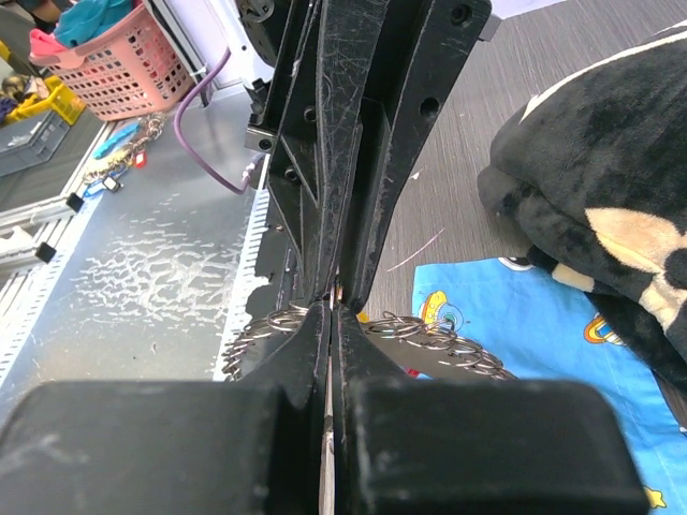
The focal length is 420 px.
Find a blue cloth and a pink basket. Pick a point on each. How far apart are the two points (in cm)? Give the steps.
Blue cloth: at (535, 322), depth ≈ 37.4 cm
Pink basket: at (127, 74), depth ≈ 80.2 cm
Offset in the image plane ≈ 71.3 cm
Depth offset = 80.2 - 37.4 = 42.8 cm
Distance = √(offset in the image plane² + depth offset²) = √(71.3² + 42.8²) = 83.2 cm
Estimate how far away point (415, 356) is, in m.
0.15
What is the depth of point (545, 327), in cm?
36.9
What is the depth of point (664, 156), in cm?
24.7
